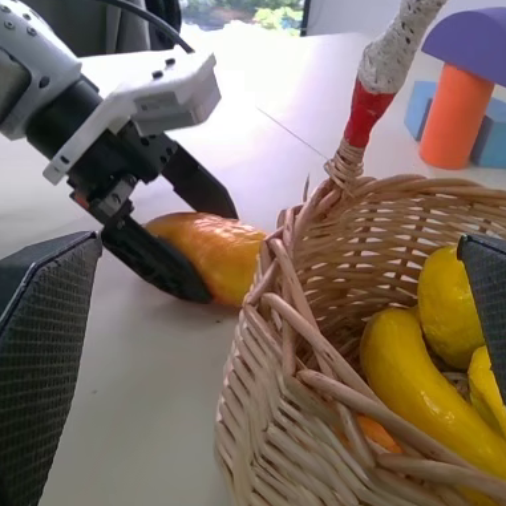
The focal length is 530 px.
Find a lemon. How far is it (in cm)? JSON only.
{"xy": [446, 304], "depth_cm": 25.7}
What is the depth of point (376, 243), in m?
0.274
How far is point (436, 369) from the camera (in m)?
0.240
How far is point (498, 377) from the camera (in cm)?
8.8
